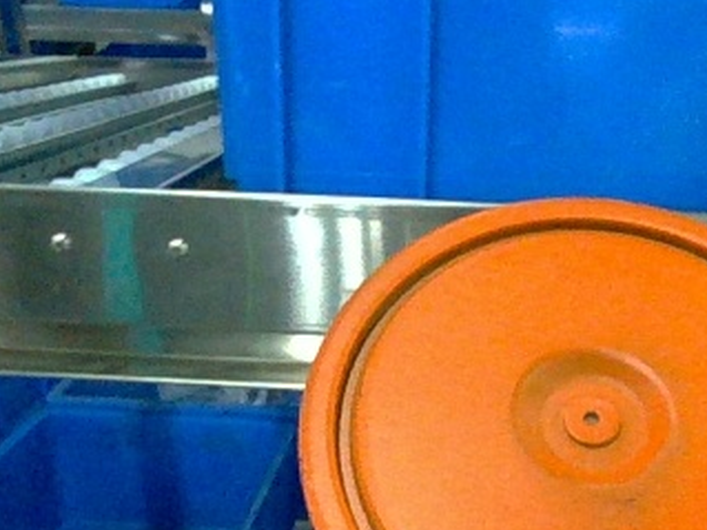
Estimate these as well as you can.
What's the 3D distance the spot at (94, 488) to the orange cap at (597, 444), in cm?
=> 114.3 centimeters
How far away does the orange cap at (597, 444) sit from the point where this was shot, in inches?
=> 2.5 inches
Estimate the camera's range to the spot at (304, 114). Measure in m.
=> 0.423 meters
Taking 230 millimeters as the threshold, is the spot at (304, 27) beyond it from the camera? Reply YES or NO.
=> YES
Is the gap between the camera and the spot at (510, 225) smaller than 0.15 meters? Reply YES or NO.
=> YES
